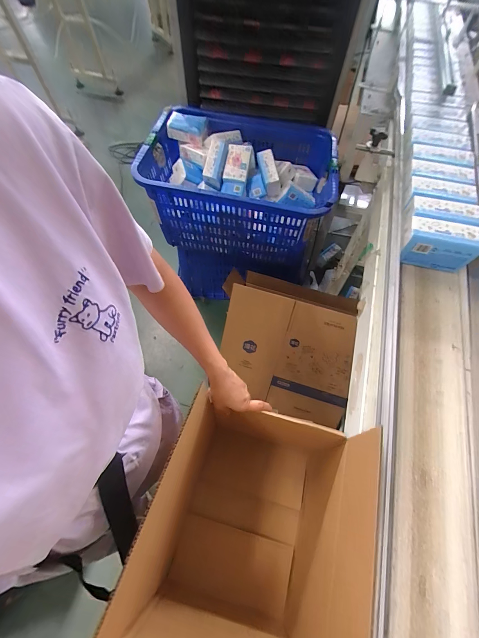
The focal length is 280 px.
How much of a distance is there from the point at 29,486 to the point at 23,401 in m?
0.062

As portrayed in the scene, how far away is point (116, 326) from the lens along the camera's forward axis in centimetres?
24.8

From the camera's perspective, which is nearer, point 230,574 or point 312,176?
point 230,574

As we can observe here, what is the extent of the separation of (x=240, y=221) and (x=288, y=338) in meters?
0.492

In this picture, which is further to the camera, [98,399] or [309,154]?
[309,154]

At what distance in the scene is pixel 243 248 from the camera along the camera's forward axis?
1183 mm

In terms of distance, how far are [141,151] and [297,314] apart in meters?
0.834

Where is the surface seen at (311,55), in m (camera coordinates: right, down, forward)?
(0.224, -0.814, 0.876)

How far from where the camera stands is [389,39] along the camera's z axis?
0.958 meters

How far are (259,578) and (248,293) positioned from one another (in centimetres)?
82.0

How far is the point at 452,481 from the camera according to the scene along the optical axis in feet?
1.431

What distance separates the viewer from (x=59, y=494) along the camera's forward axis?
223mm

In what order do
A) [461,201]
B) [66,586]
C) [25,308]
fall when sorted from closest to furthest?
[25,308]
[461,201]
[66,586]

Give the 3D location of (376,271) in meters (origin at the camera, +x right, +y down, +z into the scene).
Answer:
(0.307, -0.106, 0.625)

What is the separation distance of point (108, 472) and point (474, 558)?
52.8 centimetres

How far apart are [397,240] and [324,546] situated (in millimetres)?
597

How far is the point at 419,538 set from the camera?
401mm

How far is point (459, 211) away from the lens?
1.849ft

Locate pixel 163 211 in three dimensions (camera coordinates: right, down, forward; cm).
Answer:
(-28.9, -41.4, 109.4)

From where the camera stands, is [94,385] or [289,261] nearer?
[94,385]

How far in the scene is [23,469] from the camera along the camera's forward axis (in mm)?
193

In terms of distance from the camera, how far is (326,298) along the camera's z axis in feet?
3.950

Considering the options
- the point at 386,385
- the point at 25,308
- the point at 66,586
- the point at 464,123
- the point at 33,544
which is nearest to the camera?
the point at 25,308
